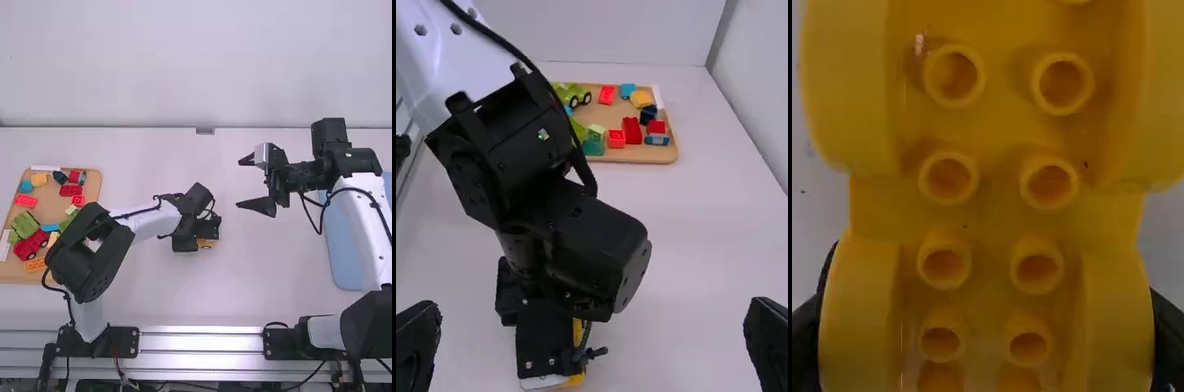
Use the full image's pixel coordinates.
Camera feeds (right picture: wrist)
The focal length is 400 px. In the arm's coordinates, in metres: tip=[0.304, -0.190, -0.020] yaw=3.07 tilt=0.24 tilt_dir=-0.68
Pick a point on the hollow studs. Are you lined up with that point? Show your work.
Hollow studs: at (955, 76)
Going straight down, the gripper lands at: (981, 294)
Gap right in the picture: about -0.001 m
Gap up in the picture: about 0.054 m
Picture right, in the arm's axes = (cos(yaw), sin(yaw)) = (cos(3.07), sin(3.07)) = (-0.997, 0.072)
Picture up, in the arm's axes = (-sin(yaw), cos(yaw)) = (-0.072, -0.997)
Move = gap right * picture right + gap up * picture up = -0.001 * (-0.997, 0.072) + 0.054 * (-0.072, -0.997) = (-0.003, -0.054) m
New position = tip + move = (0.304, -0.190) + (-0.003, -0.054) = (0.301, -0.244) m
Distance to move = sqrt((-0.003)^2 + (-0.054)^2) = 0.054 m
Lined up (within 0.02 m)? 0.054 >= 0.02, so no
